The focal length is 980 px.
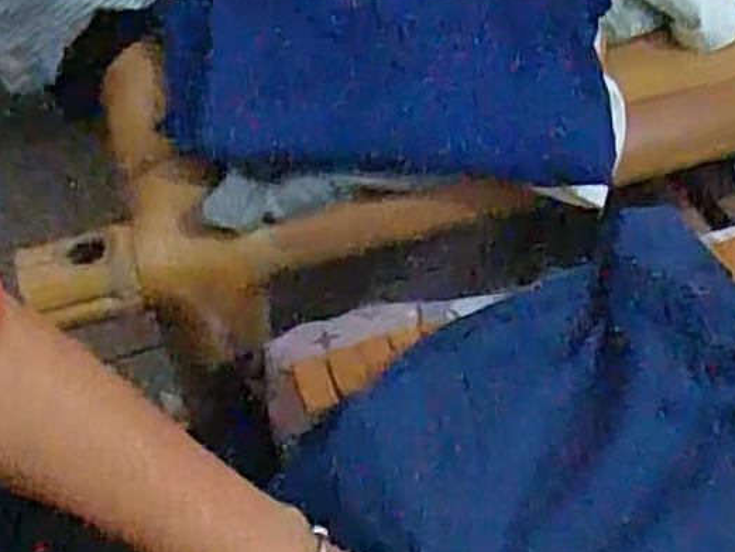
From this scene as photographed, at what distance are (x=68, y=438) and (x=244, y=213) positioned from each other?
305mm

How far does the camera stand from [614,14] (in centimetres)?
83.5

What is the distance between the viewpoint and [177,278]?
0.693 m

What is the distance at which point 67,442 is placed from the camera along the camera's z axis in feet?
1.307

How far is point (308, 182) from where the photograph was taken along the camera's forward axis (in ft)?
2.264

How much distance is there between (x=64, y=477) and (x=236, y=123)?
51.2cm

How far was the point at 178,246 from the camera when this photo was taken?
689mm

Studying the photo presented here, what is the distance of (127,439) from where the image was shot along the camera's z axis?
0.412 metres

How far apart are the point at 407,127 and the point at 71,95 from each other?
0.284 metres

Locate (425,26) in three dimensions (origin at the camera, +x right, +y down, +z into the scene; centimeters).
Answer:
(4.8, -20.6, 79.5)

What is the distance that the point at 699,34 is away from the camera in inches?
33.90

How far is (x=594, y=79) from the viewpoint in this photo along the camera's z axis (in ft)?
2.696

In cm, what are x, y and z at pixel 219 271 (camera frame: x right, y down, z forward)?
(-10.2, -0.5, 69.5)

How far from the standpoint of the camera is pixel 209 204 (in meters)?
0.684

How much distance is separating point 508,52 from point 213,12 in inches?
9.50

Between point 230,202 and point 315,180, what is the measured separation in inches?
2.37

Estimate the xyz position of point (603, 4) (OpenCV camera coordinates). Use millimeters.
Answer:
(195, -225, 790)
